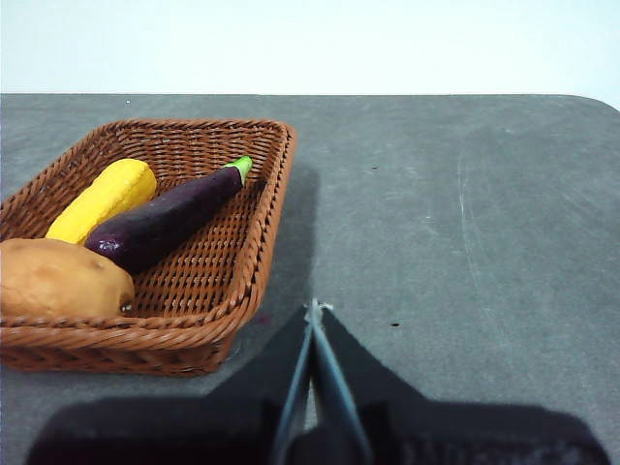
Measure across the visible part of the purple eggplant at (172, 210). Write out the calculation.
True span ≈ 3.8 cm
Edges: (164, 194), (186, 239)
Apparent span = √((186 − 164)² + (239 − 194)²) = 50 px
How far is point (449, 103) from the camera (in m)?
0.681
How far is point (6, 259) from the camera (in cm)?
24.0
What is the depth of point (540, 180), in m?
0.461
